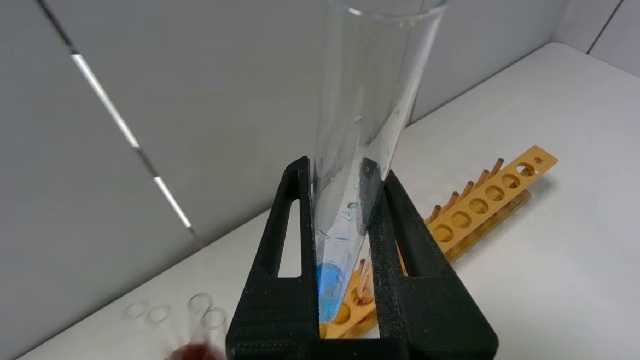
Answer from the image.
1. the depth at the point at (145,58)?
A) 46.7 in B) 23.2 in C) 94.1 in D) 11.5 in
D) 11.5 in
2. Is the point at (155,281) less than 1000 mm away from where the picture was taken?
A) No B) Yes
B) Yes
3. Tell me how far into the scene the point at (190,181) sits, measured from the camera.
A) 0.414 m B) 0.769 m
A) 0.414 m
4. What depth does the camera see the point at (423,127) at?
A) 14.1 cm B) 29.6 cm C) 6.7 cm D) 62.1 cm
D) 62.1 cm
